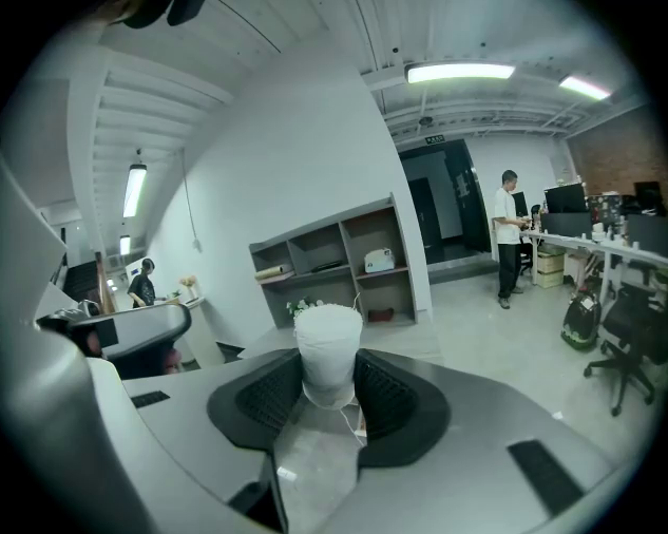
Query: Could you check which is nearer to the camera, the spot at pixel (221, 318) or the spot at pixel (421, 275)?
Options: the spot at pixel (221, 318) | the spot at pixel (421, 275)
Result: the spot at pixel (421, 275)
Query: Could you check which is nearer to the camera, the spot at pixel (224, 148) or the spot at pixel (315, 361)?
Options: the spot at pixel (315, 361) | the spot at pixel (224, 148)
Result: the spot at pixel (315, 361)
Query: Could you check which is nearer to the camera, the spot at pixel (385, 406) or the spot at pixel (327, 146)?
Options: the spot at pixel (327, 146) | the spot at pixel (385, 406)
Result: the spot at pixel (385, 406)
